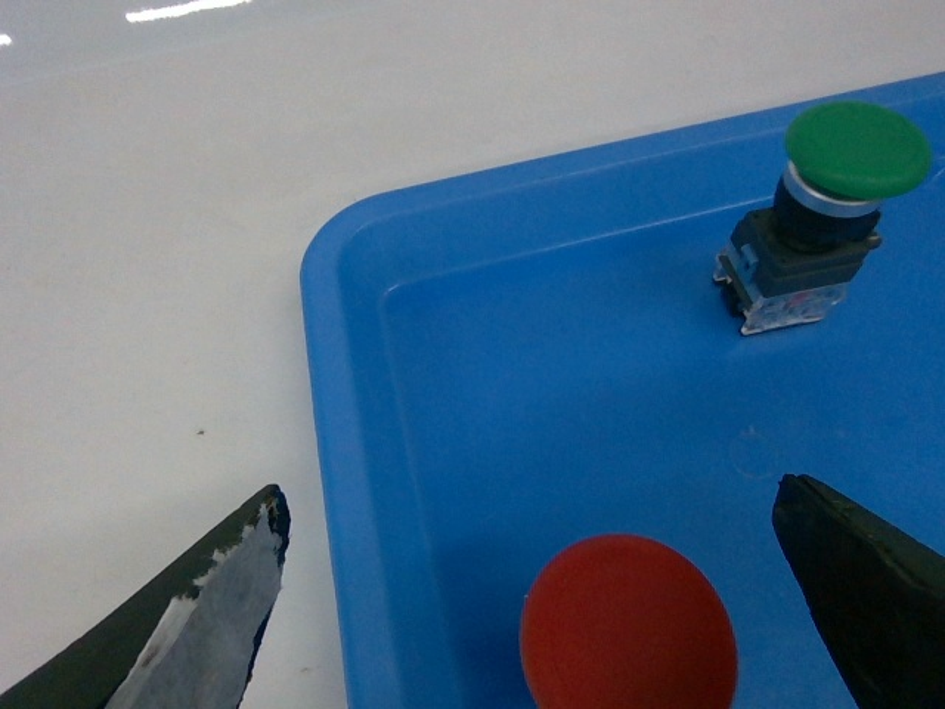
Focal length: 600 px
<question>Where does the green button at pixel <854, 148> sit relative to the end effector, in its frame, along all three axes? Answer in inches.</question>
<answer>Estimate: 3.7 inches right, 1.5 inches up and 4.0 inches forward.</answer>
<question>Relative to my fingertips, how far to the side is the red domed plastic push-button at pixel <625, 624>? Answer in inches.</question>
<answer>Close to 0.6 inches right.</answer>
